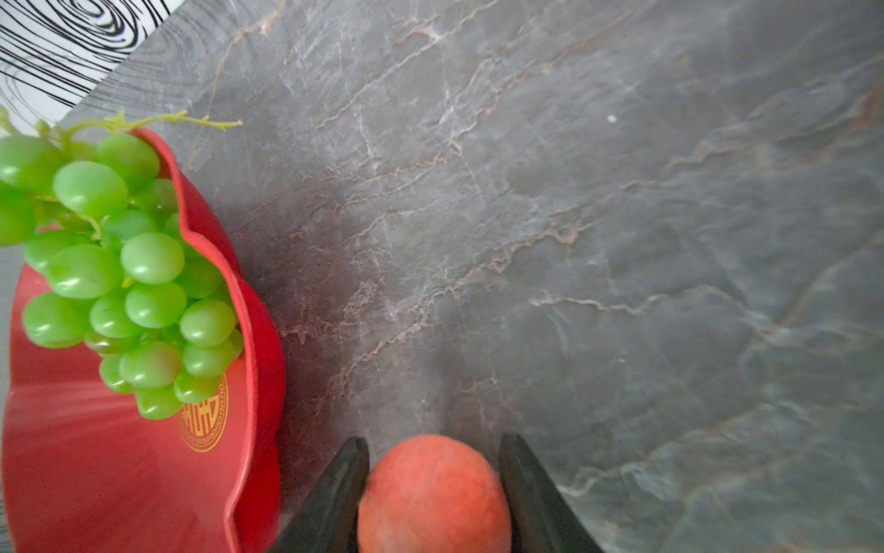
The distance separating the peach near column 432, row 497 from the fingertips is 0.020 m.
